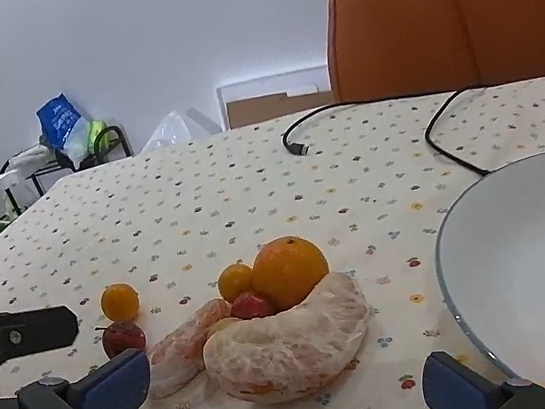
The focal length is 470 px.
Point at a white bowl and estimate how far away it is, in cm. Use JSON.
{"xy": [525, 204], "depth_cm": 24.2}
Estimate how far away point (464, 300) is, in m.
0.18
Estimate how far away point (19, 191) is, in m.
2.03
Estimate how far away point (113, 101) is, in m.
1.85
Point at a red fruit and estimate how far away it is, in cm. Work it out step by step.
Position in the image: (253, 307)
Edge pixels: (230, 308), (270, 303)
Apparent size = sqrt((270 - 230)**2 + (308 - 303)**2) = 40 px
Physical size ~ 2.1 cm
Depth = focal length * physical size / apparent size = 470 * 2.1 / 40 = 24.7 cm
